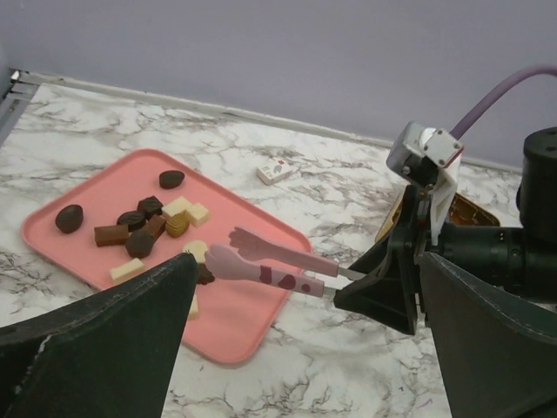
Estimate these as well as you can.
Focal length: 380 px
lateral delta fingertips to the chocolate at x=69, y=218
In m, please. left by 0.293 m
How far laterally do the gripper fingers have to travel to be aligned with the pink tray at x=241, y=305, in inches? left by 3.7 in
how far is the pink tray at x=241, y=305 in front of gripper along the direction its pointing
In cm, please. 13.1 cm
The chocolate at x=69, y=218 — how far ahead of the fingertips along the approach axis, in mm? 199 mm
